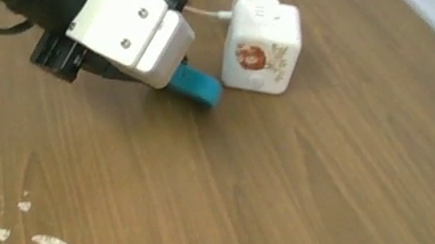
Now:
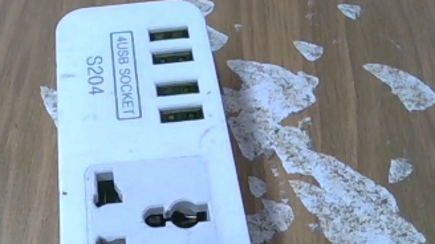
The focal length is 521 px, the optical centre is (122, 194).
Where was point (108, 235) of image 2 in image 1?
out of view
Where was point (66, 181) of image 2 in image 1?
out of view
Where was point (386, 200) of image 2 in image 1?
out of view
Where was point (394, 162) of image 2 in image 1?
out of view
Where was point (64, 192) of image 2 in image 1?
out of view
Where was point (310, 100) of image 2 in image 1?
out of view
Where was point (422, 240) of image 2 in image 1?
out of view
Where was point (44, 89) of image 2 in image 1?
out of view
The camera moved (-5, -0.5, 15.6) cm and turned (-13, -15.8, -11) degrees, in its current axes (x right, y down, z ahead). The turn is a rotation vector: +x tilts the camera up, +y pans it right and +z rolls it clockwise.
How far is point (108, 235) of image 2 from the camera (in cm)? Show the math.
In image 1: out of view, so can't triangulate
Depth by eye ≈ 13.4 cm
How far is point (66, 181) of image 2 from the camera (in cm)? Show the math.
In image 1: out of view, so can't triangulate
Depth by eye ≈ 14.2 cm
